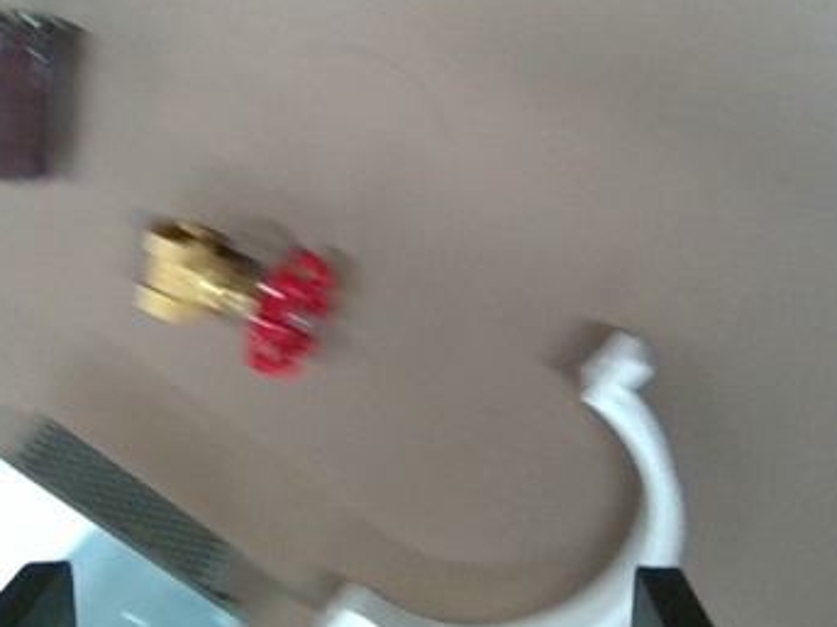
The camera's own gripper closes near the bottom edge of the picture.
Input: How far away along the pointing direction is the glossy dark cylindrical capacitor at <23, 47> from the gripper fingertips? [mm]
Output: 196 mm
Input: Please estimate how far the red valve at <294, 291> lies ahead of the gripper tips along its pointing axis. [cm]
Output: 19.2 cm
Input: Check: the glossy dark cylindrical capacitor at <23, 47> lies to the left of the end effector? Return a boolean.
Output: True
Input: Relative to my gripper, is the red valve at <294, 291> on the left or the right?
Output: Left
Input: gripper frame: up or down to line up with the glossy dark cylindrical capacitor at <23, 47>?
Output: Up
